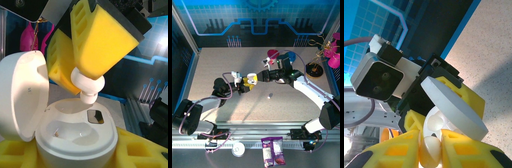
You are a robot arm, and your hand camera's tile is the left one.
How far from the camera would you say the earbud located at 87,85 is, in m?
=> 0.081 metres
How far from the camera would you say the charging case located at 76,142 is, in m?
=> 0.062 metres
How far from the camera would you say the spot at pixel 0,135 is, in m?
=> 0.361 metres
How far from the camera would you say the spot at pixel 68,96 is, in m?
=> 0.641 metres
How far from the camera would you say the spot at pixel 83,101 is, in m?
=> 0.092 metres
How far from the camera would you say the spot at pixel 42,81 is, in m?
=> 0.089 metres
